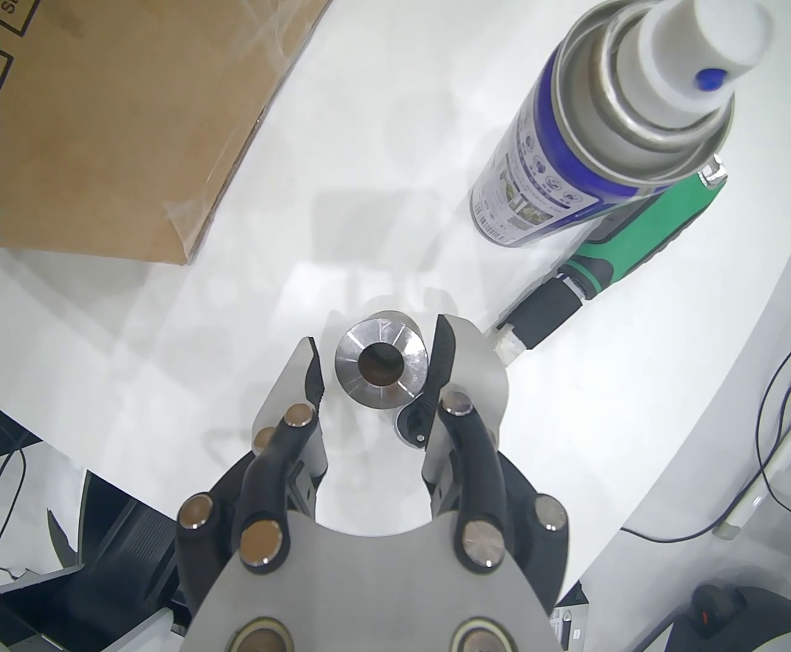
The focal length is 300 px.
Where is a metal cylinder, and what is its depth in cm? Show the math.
Location: (380, 365)
Endpoints: (361, 321), (404, 405)
Size in pixels = √((404 − 361)² + (405 − 321)²) = 94 px
Real size ≈ 3.7 cm
Distance = focal length × real size / size in pixels = 300 × 3.7 / 94 = 11.8 cm
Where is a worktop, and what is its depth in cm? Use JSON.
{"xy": [246, 310], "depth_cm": 17.4}
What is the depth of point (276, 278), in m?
0.169
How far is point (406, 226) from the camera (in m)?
0.158
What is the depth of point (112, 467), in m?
0.204
